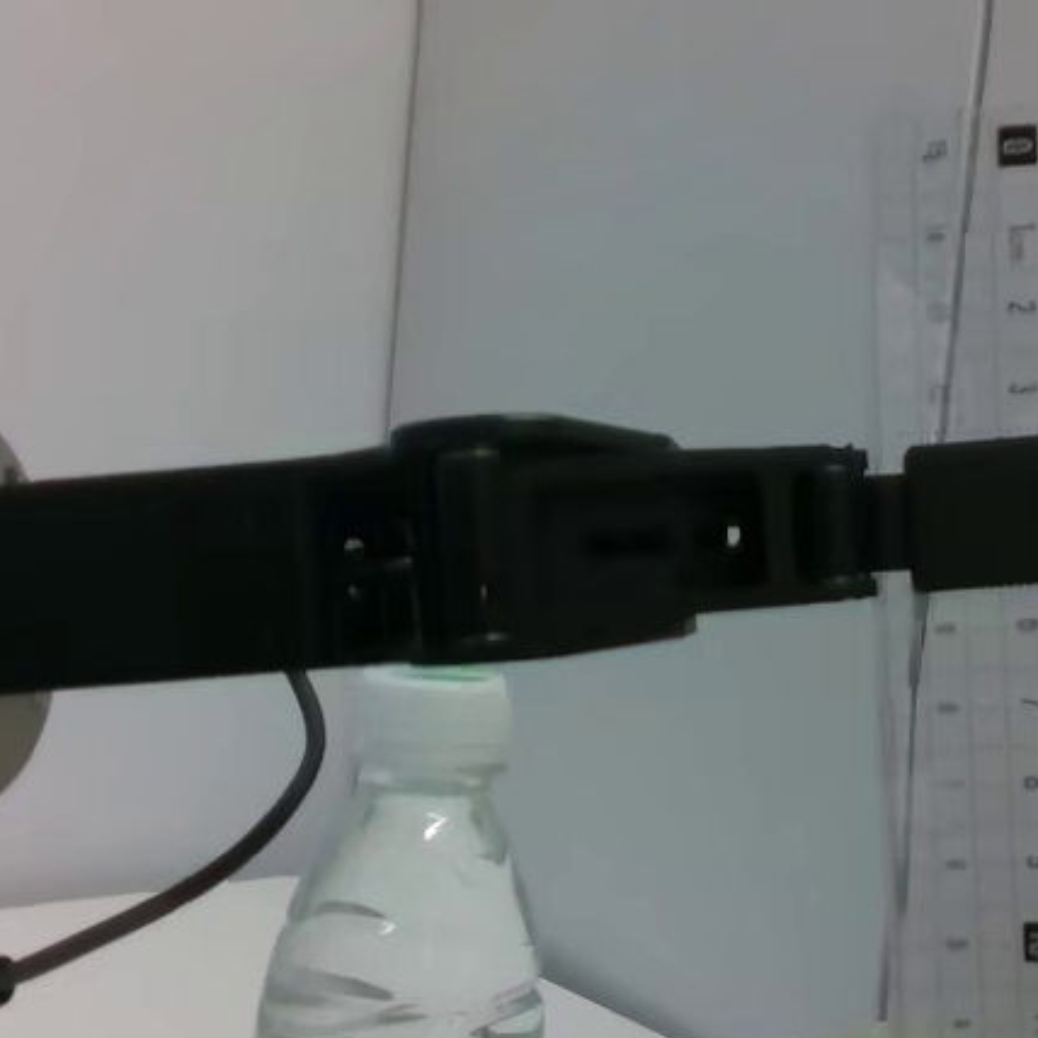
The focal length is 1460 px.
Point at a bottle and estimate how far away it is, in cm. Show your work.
Position in the image: (398, 1024)
Endpoints: (289, 915), (527, 915)
Size in pixels = 527 − 289 = 238 px
Physical size ≈ 4.9 cm
Distance from the camera = focal length × physical size ÷ size in pixels = 1460 × 4.9 ÷ 238 = 30.1 cm
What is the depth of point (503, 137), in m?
0.747
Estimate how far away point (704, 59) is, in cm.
62.9
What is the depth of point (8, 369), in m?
0.694
